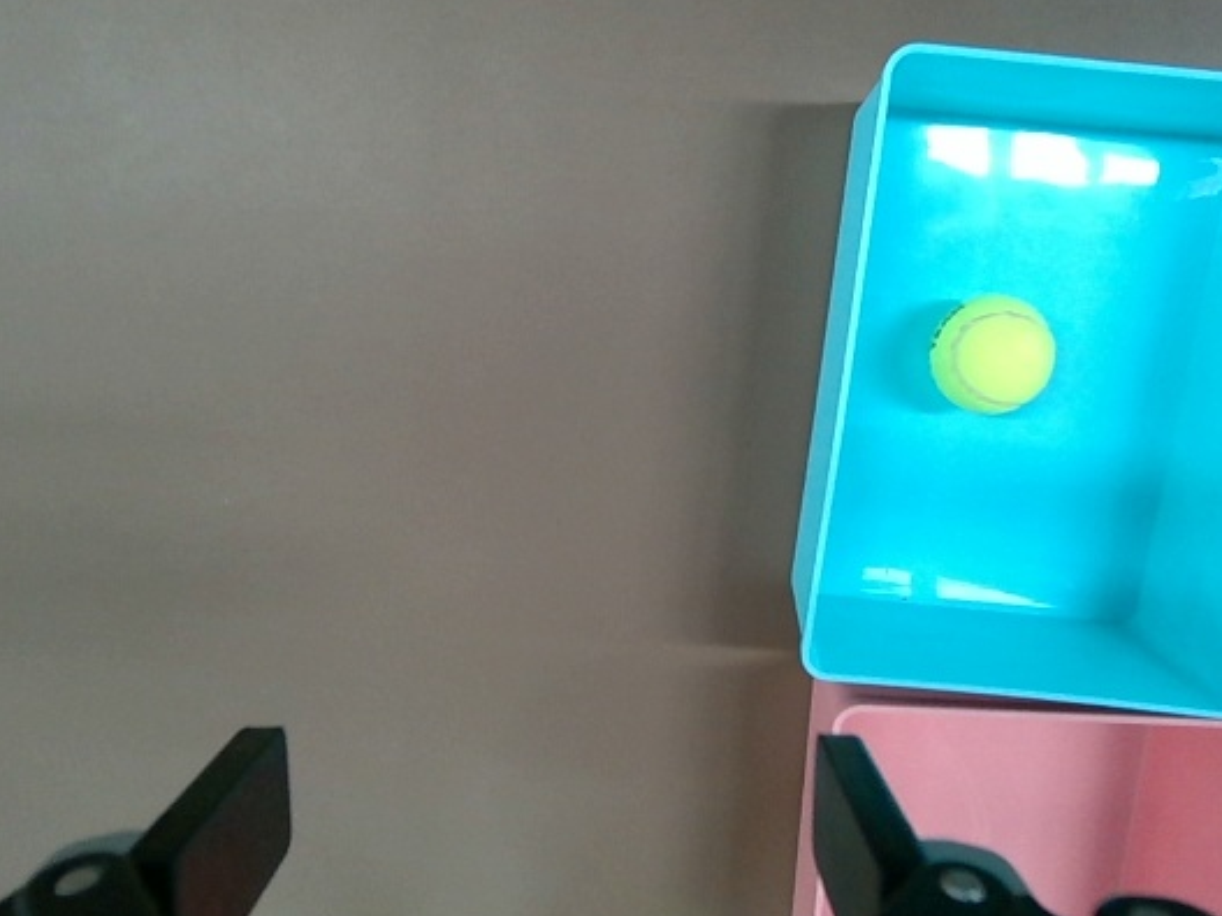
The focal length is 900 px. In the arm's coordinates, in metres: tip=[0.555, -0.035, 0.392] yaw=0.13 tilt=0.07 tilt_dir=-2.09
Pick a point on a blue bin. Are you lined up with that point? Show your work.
Blue bin: pixel (833, 402)
Where the gripper would land: (620, 416)
Offset right in the picture ≈ 0.114 m
Offset up in the picture ≈ 0.017 m
Picture right, in the arm's axes = (cos(yaw), sin(yaw)) = (cos(0.13), sin(0.13)) = (0.992, 0.130)
Picture up, in the arm's axes = (-sin(yaw), cos(yaw)) = (-0.130, 0.992)
Move = offset right × picture right + offset up × picture up = 0.114 × (0.992, 0.130) + 0.017 × (-0.130, 0.992) = (0.111, 0.032) m
Goal = tip + move = (0.555, -0.035) + (0.111, 0.032) = (0.666, -0.003) m
Length of the move = √(0.111² + 0.032²) = 0.116 m
Lined up (within 0.02 m)? 0.116 ≥ 0.02, so no
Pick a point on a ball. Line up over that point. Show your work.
Ball: pixel (993, 355)
Where the gripper would land: (620, 416)
Offset right in the picture ≈ 0.201 m
Offset up in the picture ≈ 0.041 m
Picture right, in the arm's axes = (cos(yaw), sin(yaw)) = (cos(0.13), sin(0.13)) = (0.992, 0.130)
Picture up, in the arm's axes = (-sin(yaw), cos(yaw)) = (-0.130, 0.992)
Move = offset right × picture right + offset up × picture up = 0.201 × (0.992, 0.130) + 0.041 × (-0.130, 0.992) = (0.194, 0.067) m
Goal = tip + move = (0.555, -0.035) + (0.194, 0.067) = (0.749, 0.032) m
Length of the move = √(0.194² + 0.067²) = 0.205 m
Lined up to begin with (within 0.02 m)? 0.205 ≥ 0.02, so no
